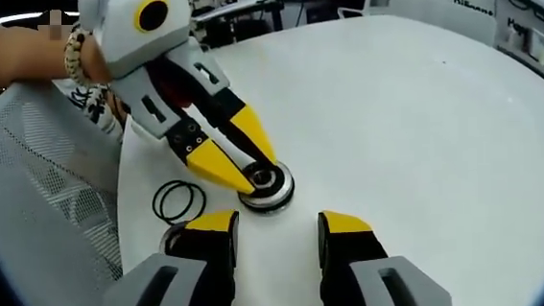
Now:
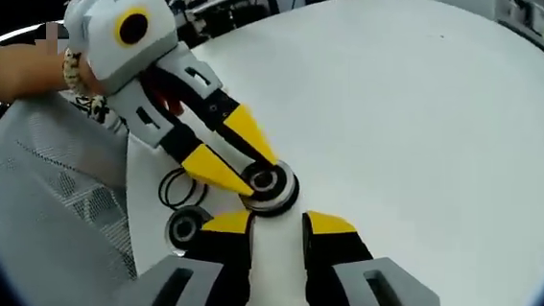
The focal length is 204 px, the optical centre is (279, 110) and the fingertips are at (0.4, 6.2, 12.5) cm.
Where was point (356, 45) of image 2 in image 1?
[361, 66]
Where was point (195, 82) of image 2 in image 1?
[203, 79]
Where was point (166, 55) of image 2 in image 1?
[176, 47]
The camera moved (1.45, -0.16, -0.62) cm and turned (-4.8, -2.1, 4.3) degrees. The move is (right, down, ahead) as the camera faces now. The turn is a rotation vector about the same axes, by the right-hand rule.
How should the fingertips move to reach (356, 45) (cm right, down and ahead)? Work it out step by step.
Same point in image 1: (361, 66)
Lens distortion: too large to triangulate
Depth ≈ 29.9 cm
Right of the camera ≈ 12.4 cm
Down from the camera ≈ -10.4 cm
Offset = (right, down, depth) − fingertips = (12.4, -10.4, 29.9) − (0.4, 6.2, 12.5) = (12.0, -16.6, 17.4) cm
If I closed now, would that point be between the fingertips? no
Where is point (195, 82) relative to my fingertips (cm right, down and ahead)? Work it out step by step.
Same point in image 1: (203, 79)
Lens distortion: too large to triangulate
Depth ≈ 14.0 cm
Right of the camera ≈ -6.2 cm
Down from the camera ≈ -2.0 cm
Offset = (right, down, depth) − fingertips = (-6.2, -2.0, 14.0) − (0.4, 6.2, 12.5) = (-6.6, -8.2, 1.5) cm
If I closed now, would that point be between the fingertips? no
